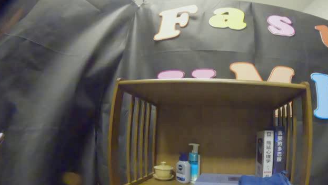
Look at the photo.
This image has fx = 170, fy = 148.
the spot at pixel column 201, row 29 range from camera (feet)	4.6
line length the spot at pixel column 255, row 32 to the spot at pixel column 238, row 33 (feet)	0.5
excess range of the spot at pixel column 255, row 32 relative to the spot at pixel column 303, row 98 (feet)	2.9
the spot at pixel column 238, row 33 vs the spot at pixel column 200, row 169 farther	spot at pixel column 238, row 33
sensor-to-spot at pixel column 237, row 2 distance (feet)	4.8
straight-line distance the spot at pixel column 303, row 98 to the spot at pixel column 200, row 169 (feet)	2.1
